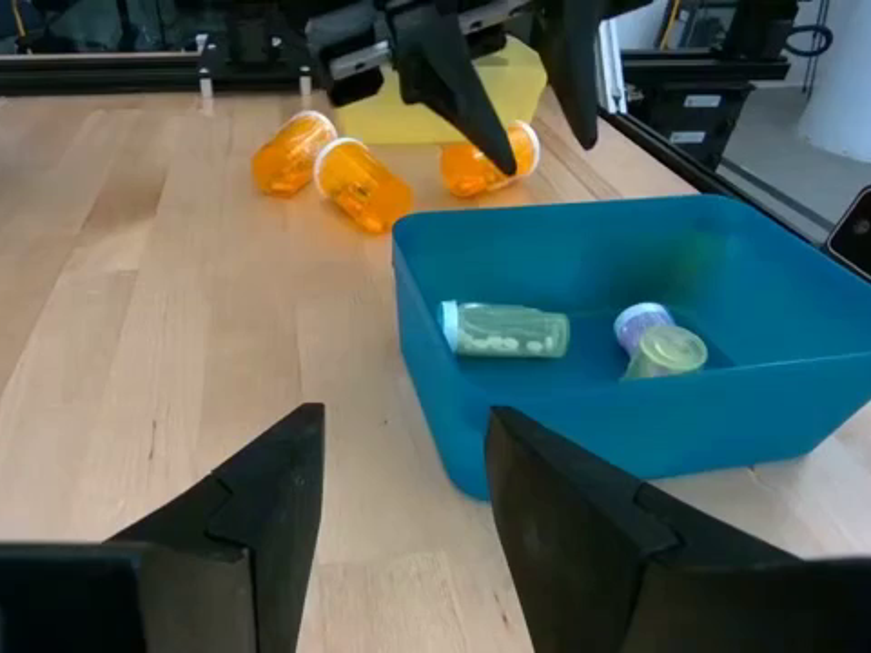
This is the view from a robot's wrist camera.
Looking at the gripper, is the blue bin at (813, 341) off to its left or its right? right
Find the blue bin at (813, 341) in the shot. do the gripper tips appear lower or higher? lower
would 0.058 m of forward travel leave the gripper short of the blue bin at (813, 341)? yes
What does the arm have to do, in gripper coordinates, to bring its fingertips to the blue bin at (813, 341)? 0.192 m to the right, 0.036 m down, 0.144 m forward
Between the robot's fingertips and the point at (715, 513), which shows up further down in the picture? the point at (715, 513)
